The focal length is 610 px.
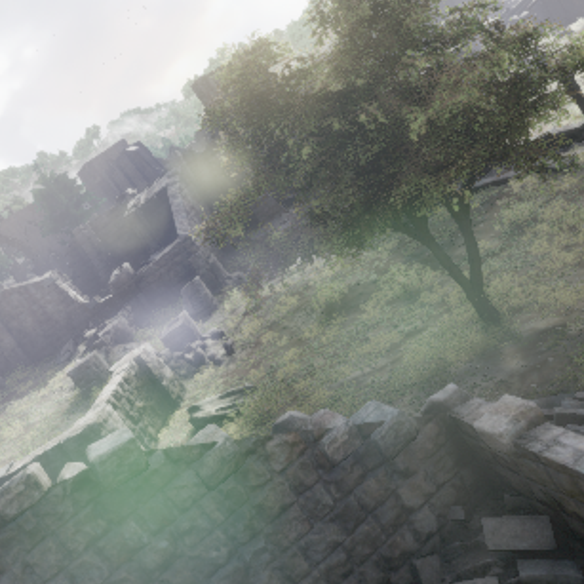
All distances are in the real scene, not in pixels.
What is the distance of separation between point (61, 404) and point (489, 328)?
67.9ft

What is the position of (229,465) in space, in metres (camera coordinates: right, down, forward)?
(-0.97, 2.45, 8.96)

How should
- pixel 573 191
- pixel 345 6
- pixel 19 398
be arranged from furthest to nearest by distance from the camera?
pixel 19 398 > pixel 573 191 > pixel 345 6

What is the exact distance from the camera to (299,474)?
9454mm

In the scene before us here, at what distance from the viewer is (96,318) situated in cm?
3823

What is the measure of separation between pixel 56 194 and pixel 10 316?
14.9 meters

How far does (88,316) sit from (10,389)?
648 cm

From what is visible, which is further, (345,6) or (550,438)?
(345,6)

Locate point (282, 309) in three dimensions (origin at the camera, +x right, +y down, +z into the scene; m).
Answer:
(-0.55, 0.61, 25.03)

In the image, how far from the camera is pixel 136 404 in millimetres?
20229

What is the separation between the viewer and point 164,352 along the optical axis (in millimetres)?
24421

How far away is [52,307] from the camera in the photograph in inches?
1497

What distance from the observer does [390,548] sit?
32.9 ft

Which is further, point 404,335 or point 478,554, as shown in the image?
point 404,335

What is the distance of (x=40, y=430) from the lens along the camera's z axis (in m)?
26.1

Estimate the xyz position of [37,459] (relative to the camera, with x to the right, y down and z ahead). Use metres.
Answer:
(-7.88, 5.12, 18.14)

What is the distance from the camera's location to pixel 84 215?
168ft

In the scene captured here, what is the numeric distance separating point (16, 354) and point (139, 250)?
12.5 metres

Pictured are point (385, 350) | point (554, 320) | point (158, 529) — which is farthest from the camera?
point (385, 350)

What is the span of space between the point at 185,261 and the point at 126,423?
18628 mm

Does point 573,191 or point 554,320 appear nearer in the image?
point 554,320

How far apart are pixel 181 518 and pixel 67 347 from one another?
30.5 m

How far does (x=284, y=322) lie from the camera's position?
80.3 feet
